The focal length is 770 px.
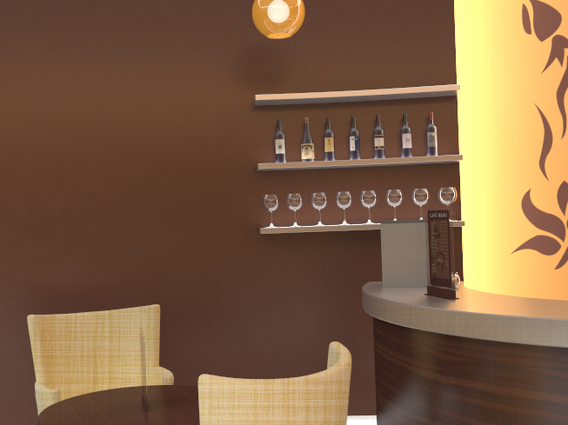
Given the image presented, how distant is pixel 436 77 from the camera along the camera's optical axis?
5.23 metres

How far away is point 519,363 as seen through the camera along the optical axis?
288cm

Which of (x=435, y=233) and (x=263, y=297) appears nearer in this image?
(x=435, y=233)

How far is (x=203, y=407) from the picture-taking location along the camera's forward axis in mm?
2344

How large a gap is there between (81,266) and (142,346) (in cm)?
183

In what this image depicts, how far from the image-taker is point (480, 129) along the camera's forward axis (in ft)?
19.4

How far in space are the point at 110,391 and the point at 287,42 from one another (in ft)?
8.94

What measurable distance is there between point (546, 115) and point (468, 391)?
130 inches

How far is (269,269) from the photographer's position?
5257 millimetres

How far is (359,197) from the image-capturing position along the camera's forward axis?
16.8 feet

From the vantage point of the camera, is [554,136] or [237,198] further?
[554,136]

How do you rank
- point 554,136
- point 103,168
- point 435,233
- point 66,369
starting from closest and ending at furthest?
point 435,233 < point 66,369 < point 103,168 < point 554,136

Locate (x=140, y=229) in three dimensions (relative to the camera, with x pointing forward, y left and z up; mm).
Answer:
(5124, 962, -117)

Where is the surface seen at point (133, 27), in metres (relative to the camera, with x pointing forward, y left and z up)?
(5.13, 1.00, 1.24)

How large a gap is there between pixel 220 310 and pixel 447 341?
92.7 inches

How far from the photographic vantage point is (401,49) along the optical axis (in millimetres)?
5255

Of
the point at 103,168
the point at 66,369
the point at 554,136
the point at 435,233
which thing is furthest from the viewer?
the point at 554,136

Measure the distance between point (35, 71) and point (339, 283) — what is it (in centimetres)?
246

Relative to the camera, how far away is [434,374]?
3.21 metres

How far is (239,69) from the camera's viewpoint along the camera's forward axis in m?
5.25

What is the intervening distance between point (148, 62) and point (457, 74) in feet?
7.81

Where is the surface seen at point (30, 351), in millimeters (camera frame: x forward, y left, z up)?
(4917, 1642, -903)
